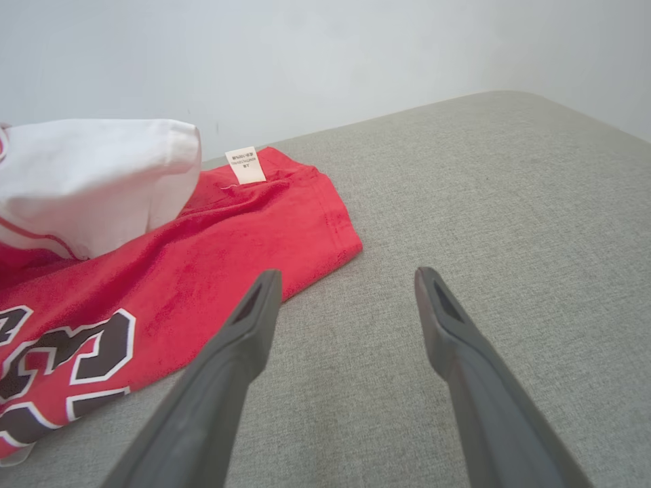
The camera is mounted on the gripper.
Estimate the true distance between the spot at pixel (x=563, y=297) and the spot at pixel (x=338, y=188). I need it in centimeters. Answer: approx 19.1 cm
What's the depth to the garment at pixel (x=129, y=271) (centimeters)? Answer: It's 22.3 cm away.
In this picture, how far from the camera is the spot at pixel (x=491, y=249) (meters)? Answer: Approximately 0.200 m.
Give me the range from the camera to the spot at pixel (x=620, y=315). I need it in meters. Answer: The depth is 0.151 m.
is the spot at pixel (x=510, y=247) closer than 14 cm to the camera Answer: No.
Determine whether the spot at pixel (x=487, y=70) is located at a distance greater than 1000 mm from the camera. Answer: No.
